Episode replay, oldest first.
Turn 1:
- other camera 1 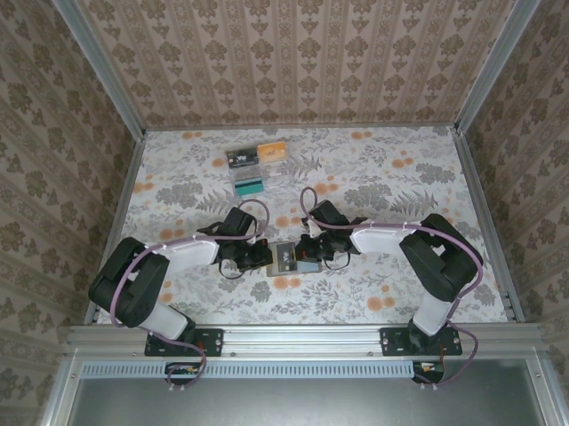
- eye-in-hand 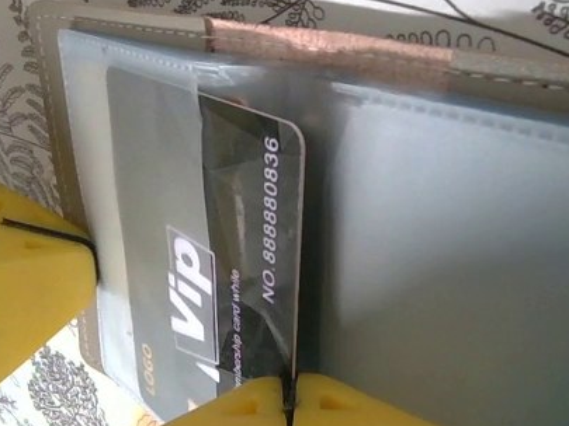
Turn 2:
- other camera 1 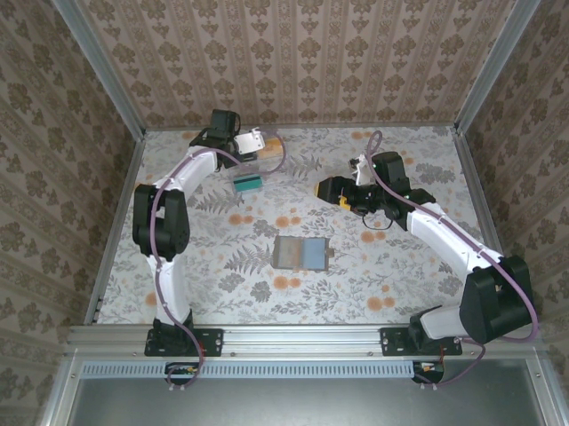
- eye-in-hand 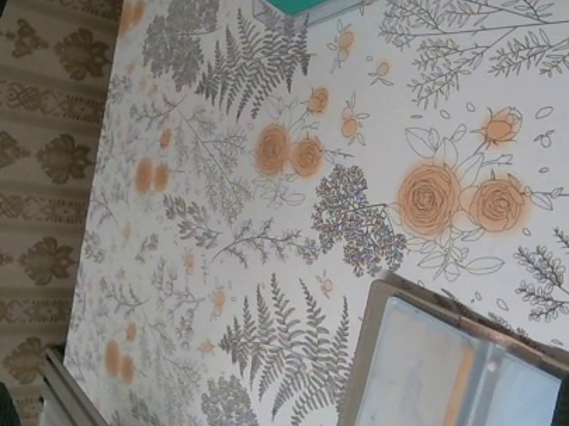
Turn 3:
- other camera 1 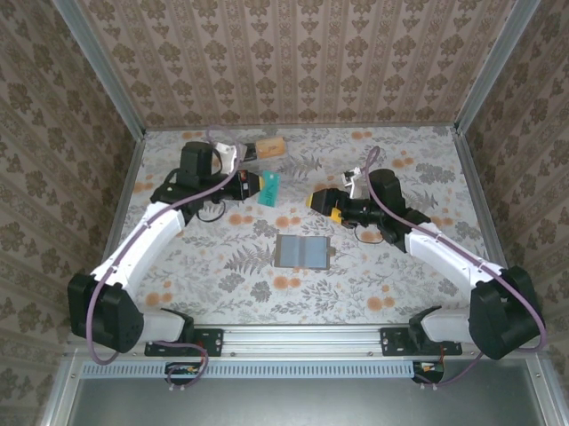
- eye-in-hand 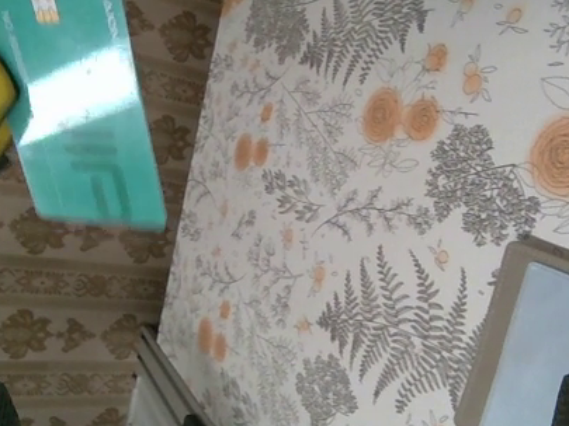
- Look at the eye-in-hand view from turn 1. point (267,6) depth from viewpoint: 0.09 m
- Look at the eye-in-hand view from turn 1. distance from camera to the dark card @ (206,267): 0.10 m
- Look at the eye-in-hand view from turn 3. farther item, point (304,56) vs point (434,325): Point (304,56)
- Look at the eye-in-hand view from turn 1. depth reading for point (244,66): 0.09 m
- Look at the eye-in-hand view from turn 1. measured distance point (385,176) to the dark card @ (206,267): 0.04 m
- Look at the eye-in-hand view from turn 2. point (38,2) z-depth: 0.67 m
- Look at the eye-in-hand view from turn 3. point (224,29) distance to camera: 0.66 m
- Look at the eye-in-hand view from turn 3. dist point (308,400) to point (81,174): 0.30 m
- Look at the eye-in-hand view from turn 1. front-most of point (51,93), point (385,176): Point (385,176)
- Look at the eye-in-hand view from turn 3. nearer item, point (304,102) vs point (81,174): Point (81,174)
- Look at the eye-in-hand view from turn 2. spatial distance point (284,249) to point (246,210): 0.06 m
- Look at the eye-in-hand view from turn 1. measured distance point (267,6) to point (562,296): 0.07 m
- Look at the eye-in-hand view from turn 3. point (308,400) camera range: 0.42 m
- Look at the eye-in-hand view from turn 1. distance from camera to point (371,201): 0.08 m
